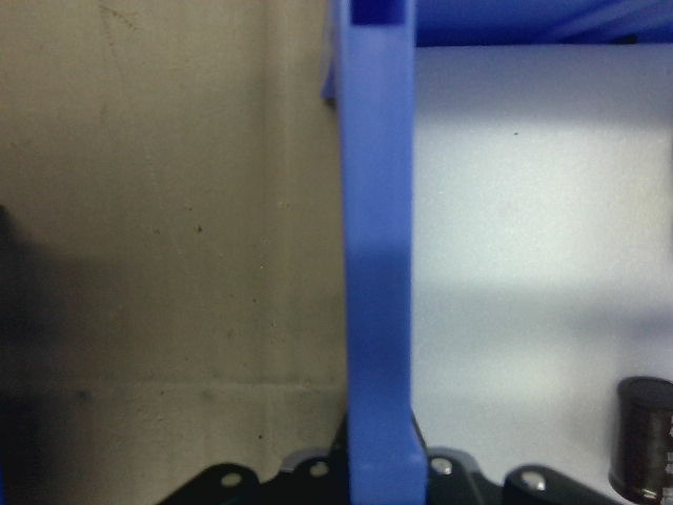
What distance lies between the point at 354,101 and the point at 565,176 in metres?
0.166

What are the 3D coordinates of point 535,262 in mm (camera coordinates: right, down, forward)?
(91, 5, 226)

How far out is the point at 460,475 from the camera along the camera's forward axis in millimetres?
121

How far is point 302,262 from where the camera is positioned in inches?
8.78

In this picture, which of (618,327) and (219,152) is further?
(618,327)

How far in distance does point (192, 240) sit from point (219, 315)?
0.122ft

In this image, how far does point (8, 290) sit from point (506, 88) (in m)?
0.238

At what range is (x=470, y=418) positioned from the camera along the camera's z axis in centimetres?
24.2

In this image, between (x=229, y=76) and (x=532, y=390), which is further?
(x=532, y=390)

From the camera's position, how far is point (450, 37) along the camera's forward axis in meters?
0.195

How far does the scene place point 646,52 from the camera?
0.206 m

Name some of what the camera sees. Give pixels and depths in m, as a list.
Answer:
- capacitor bin (373, 263): 0.091 m

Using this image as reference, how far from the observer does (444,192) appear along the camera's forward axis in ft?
0.711

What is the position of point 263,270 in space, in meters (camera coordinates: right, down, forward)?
(-0.035, 0.009, 0.223)

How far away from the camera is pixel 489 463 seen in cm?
11.7

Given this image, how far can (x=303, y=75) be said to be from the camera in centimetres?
20.3

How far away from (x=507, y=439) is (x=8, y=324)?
24.6 centimetres
